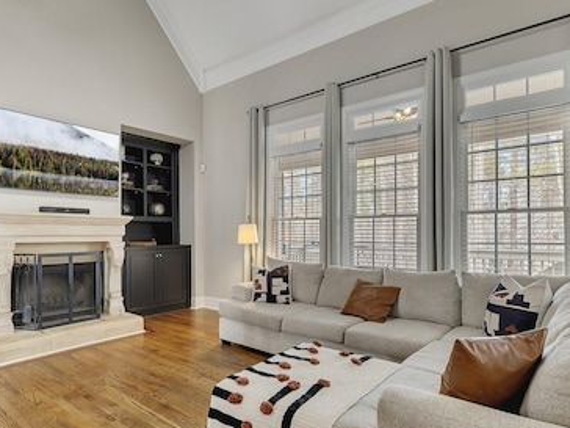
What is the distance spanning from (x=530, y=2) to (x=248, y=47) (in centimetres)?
328

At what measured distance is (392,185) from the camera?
15.4 feet

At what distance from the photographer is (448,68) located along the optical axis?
4.26 m

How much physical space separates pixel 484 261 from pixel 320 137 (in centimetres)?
239

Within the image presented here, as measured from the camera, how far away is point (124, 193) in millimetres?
5891

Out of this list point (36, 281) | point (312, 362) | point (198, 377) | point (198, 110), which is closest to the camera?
point (312, 362)

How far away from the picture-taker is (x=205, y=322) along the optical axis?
520cm

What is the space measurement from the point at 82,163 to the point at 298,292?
3058 millimetres

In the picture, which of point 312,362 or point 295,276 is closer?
point 312,362

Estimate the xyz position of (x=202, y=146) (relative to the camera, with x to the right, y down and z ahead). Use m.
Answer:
(-1.41, -1.10, 6.37)

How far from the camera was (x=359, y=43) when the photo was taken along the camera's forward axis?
16.1 ft

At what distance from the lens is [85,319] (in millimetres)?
4357

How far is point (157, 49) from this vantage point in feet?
18.5

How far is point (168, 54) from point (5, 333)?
442 cm

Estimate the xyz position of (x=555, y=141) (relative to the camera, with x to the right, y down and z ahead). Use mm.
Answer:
(2351, -623, 3891)

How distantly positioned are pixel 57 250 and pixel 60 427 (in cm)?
248

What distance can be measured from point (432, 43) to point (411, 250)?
2186mm

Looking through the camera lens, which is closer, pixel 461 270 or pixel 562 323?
pixel 562 323

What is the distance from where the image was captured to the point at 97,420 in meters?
2.37

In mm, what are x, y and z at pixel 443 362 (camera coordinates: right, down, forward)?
(947, 922, 2503)

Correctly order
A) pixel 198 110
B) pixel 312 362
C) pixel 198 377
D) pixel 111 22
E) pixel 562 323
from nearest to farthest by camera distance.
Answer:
pixel 562 323 → pixel 312 362 → pixel 198 377 → pixel 111 22 → pixel 198 110

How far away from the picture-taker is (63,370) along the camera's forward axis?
3.20 meters
